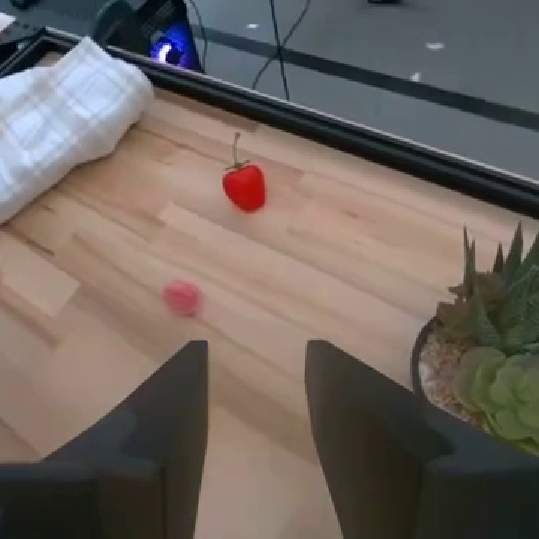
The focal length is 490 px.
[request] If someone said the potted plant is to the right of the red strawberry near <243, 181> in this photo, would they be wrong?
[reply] no
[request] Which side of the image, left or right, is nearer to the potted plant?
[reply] right
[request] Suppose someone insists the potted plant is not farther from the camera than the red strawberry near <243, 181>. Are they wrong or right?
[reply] right
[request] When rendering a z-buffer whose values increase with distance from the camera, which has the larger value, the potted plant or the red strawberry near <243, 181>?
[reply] the red strawberry
